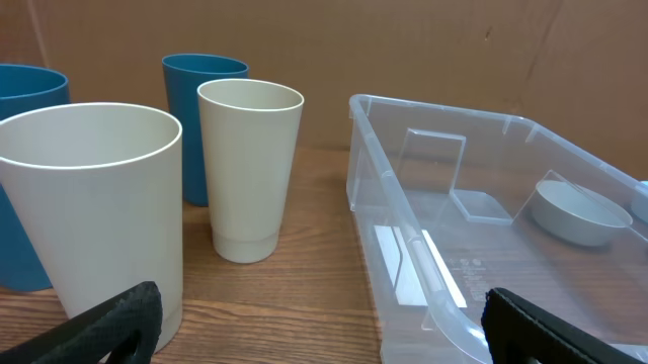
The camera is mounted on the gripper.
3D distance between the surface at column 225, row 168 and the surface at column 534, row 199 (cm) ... 42.0
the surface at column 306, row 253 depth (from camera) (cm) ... 36.2
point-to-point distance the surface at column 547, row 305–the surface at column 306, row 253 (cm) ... 26.2
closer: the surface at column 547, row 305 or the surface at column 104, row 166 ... surface at column 104, row 166
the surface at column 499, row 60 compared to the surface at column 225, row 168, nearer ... surface at column 225, row 168
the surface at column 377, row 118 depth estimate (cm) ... 46.0
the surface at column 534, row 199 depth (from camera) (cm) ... 45.7
